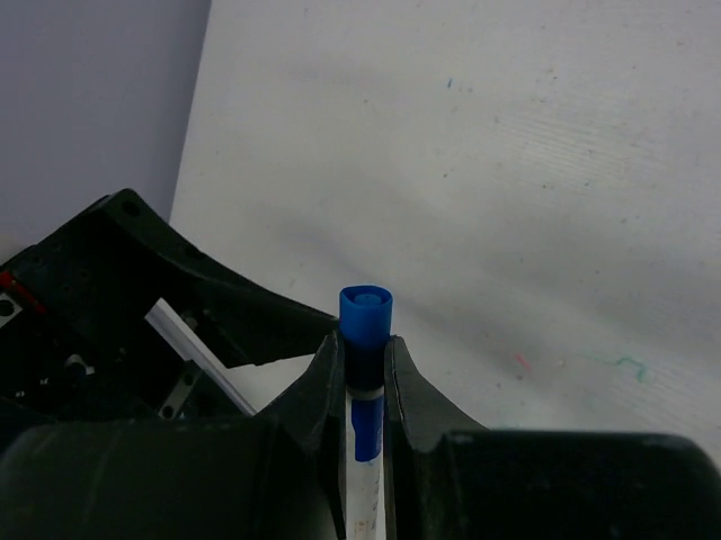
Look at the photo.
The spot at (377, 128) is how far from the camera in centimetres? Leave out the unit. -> 35.0
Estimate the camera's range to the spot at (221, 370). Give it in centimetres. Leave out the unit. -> 50.4
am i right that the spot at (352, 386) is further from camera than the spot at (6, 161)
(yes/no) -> no
